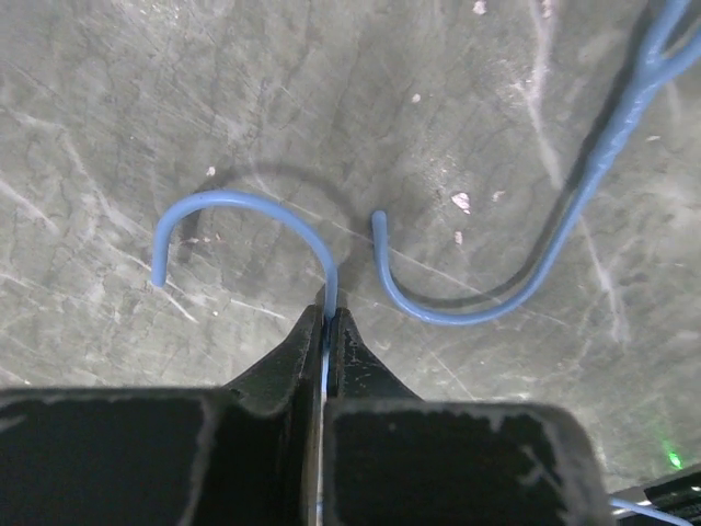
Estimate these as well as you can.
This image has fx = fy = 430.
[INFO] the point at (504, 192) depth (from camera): 4.8 inches
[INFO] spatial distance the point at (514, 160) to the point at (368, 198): 1.6 inches
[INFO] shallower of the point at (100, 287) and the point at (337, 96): the point at (337, 96)
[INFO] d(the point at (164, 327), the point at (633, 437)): 8.7 inches
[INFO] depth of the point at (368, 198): 4.9 inches
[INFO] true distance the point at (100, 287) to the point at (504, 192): 5.5 inches
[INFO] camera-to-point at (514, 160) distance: 4.5 inches
